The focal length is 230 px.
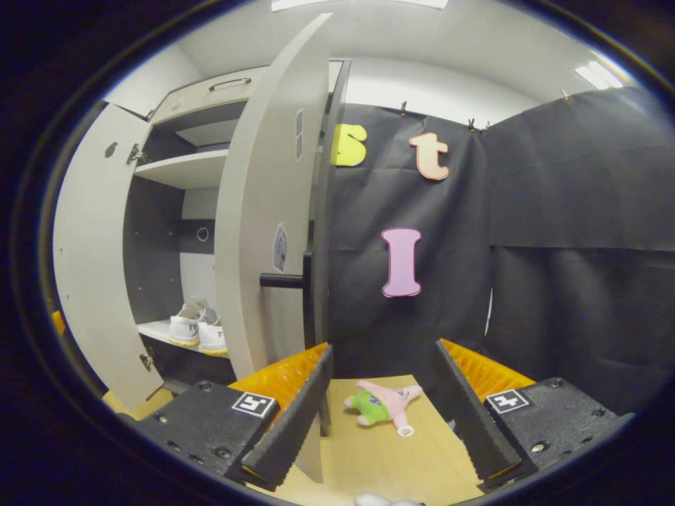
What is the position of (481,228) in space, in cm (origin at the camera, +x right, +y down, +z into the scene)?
(66.2, -13.5, 88.6)

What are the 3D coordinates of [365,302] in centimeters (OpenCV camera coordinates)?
(11.5, 24.1, 93.5)

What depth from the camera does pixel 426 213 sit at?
3.021ft

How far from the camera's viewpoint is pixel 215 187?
2.130ft

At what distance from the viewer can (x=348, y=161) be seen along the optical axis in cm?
93.6

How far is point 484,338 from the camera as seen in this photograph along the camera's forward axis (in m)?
0.89

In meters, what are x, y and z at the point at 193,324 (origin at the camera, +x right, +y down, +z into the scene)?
(-0.335, 0.174, 0.408)

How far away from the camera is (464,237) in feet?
2.95

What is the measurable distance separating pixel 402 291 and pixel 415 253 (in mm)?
197

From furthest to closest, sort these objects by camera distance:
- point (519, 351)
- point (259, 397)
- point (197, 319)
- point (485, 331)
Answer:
point (485, 331) → point (519, 351) → point (197, 319) → point (259, 397)

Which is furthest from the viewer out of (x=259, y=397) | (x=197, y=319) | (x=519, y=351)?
(x=519, y=351)

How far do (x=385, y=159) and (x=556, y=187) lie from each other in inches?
29.61

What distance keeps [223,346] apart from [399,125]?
3.995 ft

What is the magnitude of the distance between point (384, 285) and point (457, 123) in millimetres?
1063

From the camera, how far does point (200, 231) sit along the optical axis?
0.65 m

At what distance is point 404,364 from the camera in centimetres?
91.8

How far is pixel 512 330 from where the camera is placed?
0.69m

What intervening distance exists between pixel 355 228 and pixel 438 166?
1.721 ft

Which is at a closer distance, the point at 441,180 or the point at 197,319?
the point at 197,319

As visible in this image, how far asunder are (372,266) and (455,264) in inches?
14.95

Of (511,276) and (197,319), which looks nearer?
(197,319)

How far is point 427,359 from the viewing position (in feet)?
3.00

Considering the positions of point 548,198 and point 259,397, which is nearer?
point 259,397
